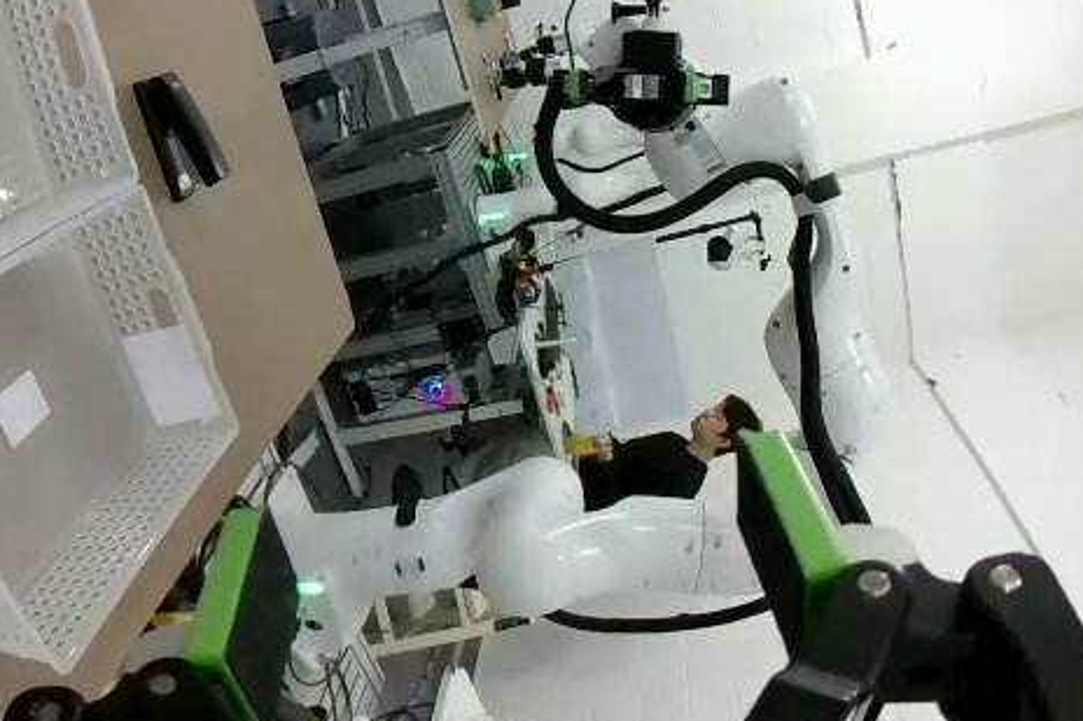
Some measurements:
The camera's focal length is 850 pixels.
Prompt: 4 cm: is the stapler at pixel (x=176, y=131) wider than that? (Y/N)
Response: Y

